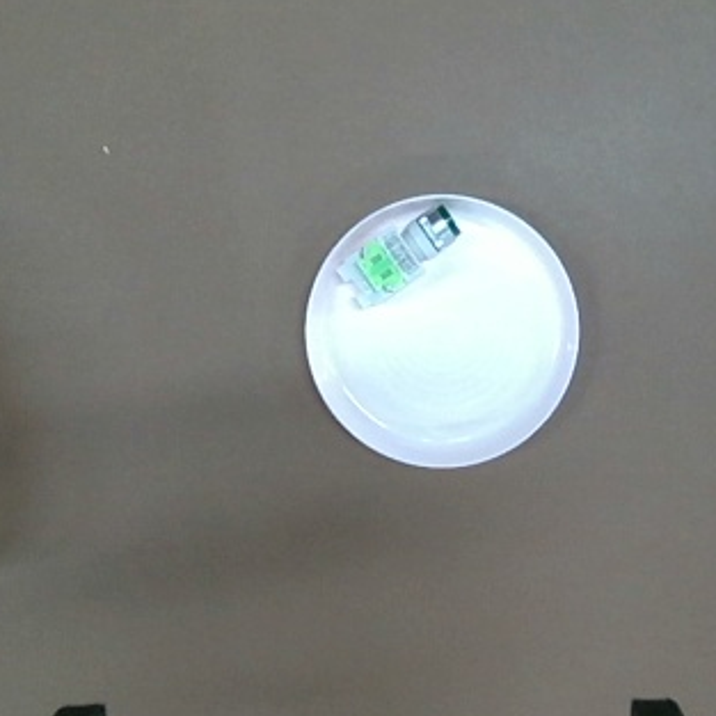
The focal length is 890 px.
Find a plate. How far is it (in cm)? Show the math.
Pixel: (451, 371)
Edge pixels: (305, 331), (577, 331)
Size in the image = 577 - 305 = 272 px
True size ≈ 18.5 cm
Distance from the camera = focal length × true size / size in the image = 890 × 18.5 / 272 = 60.5 cm
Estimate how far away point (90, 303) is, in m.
0.618
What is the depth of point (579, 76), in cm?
58.6
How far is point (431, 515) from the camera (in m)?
0.635
